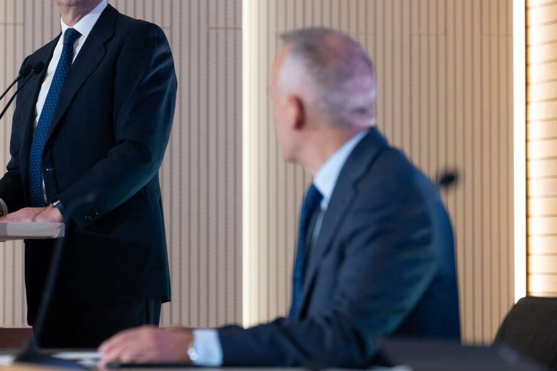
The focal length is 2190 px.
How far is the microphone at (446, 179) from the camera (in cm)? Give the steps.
Edge pixels: (435, 178), (460, 178)
True size parallel to the image plane ≈ 3.3 cm
Size in pixels = 460 - 435 = 25 px
Depth = focal length * true size / size in pixels = 2190 * 3.3 / 25 = 289.1 cm
